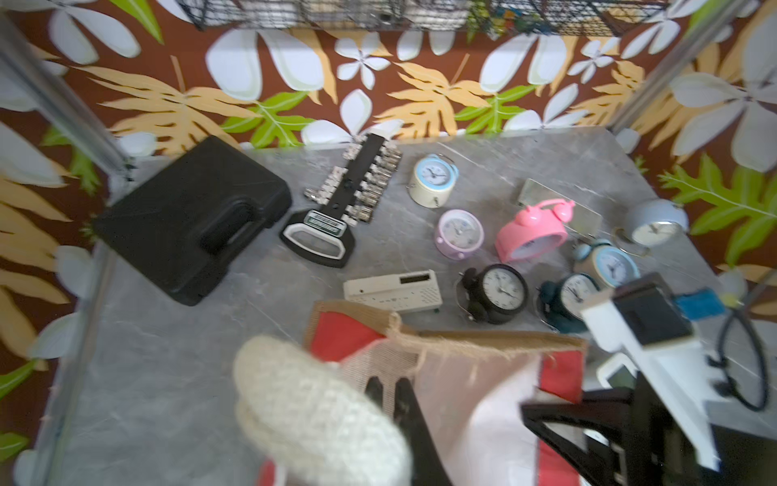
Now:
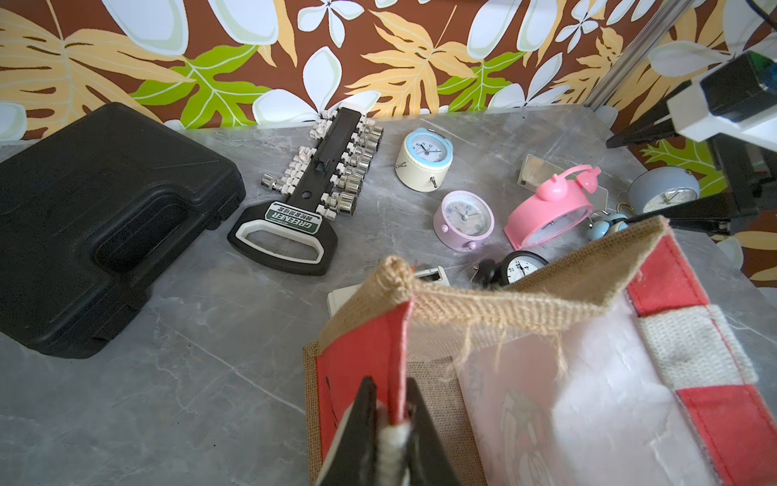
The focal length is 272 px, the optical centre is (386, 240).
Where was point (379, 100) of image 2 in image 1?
[402, 126]
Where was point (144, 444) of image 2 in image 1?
[223, 362]
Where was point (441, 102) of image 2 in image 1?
[458, 126]
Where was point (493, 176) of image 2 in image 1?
[494, 196]
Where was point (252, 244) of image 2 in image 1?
[294, 241]
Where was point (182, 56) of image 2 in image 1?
[256, 100]
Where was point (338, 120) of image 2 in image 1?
[366, 144]
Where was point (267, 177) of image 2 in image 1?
[308, 191]
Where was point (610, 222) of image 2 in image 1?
[592, 246]
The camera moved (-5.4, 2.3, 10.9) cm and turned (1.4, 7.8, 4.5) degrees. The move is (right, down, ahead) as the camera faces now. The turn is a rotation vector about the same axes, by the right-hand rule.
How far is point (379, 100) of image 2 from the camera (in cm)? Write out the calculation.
In image 1: (402, 126)
Lens distortion: small, but non-square pixels can throw off triangulation
Depth by eye ≈ 52.7 cm
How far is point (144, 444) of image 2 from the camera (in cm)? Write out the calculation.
In image 1: (223, 362)
Lens distortion: small, but non-square pixels can throw off triangulation
Depth by eye ≈ 24.2 cm
